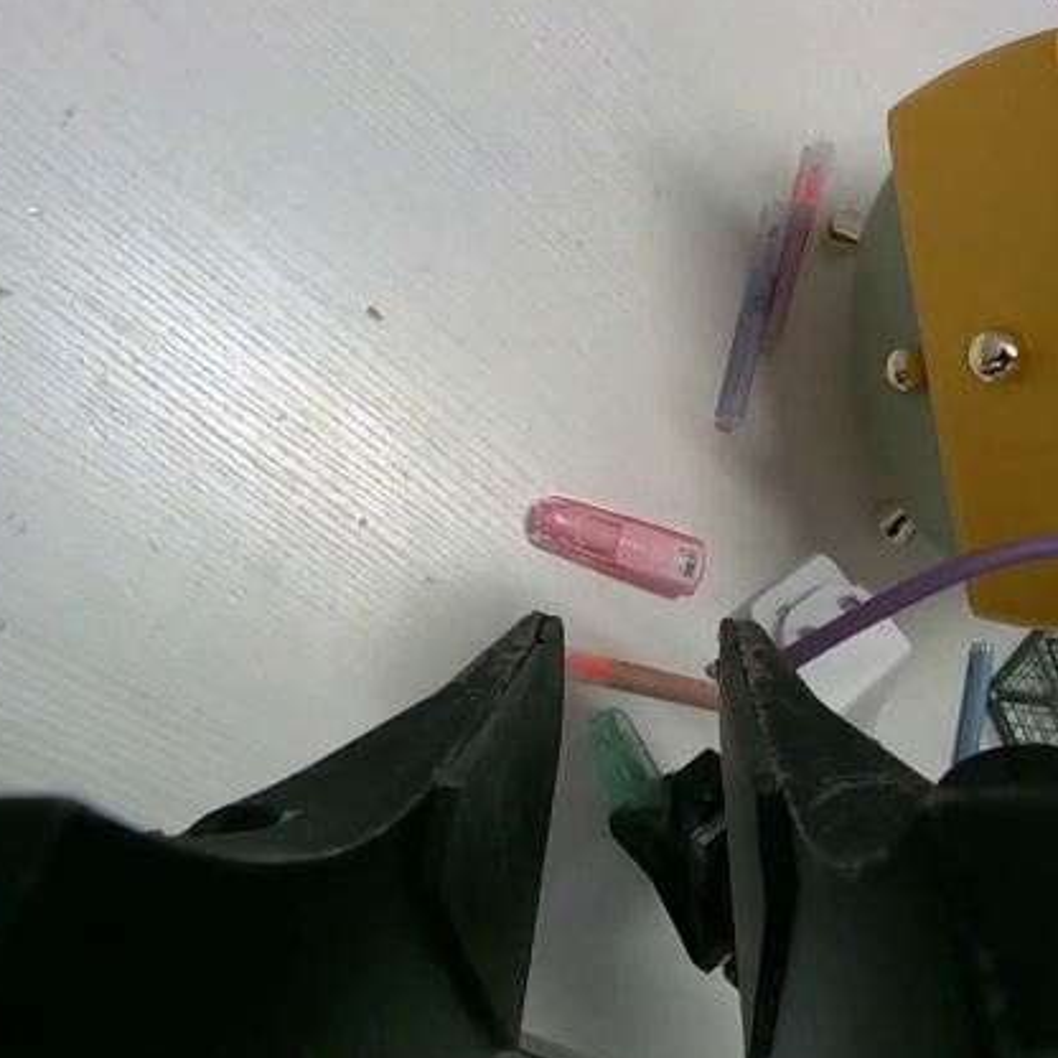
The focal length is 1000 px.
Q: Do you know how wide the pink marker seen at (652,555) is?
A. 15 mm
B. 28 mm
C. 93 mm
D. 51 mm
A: B
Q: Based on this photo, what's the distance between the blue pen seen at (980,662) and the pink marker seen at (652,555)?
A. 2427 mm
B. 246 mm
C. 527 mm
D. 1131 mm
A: B
